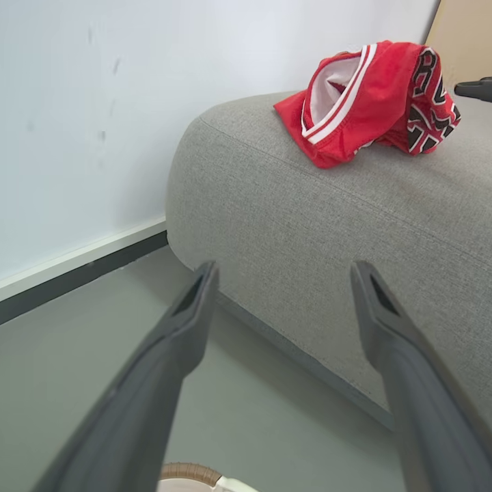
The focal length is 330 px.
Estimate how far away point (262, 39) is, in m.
0.638
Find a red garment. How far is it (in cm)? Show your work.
Location: (374, 100)
Edges: (289, 131), (443, 85)
Size in pixels = √((443 - 289)² + (131 - 85)²) = 161 px
Actual size ≈ 16.7 cm
Depth = focal length × actual size / size in pixels = 330 × 16.7 / 161 = 34.2 cm
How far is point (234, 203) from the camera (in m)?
0.414
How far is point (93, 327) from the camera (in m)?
0.517
